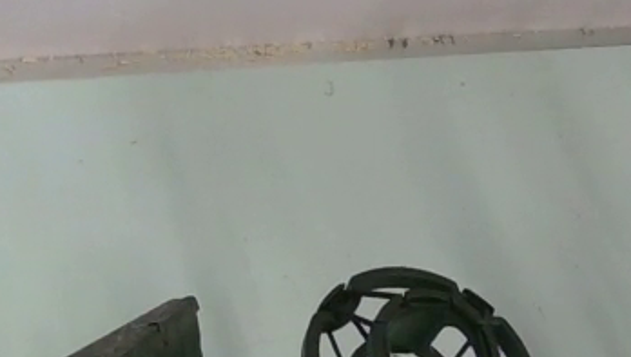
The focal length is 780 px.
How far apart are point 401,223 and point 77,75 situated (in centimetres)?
24.0

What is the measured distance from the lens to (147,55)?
582 millimetres

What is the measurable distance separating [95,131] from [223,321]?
15.3 cm

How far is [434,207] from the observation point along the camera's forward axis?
56.7cm

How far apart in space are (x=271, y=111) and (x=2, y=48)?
0.574 feet

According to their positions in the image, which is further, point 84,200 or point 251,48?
point 251,48

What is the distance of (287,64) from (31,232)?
0.224 metres

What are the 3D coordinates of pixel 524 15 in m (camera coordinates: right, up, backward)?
(0.192, 0.150, -0.702)

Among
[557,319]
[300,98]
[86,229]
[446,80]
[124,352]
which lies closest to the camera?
[124,352]

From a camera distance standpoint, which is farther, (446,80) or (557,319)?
(446,80)

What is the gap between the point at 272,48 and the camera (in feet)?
2.028

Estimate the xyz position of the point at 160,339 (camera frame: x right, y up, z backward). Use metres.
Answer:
(-0.025, -0.026, -0.131)

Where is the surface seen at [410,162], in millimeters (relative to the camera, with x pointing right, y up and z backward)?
(73, 12, -585)

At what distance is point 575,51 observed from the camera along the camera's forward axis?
0.710m

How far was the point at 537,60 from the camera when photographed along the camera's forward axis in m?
0.688

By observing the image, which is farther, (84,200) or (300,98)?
(300,98)

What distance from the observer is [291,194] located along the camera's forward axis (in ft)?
1.778

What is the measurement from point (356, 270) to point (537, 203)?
0.556 ft

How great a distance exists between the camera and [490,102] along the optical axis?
2.107 feet

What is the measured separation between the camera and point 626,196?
62.5 centimetres

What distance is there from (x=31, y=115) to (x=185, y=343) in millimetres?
415

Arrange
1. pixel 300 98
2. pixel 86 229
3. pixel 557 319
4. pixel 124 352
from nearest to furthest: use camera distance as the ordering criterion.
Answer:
1. pixel 124 352
2. pixel 86 229
3. pixel 557 319
4. pixel 300 98

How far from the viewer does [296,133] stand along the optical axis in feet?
1.874
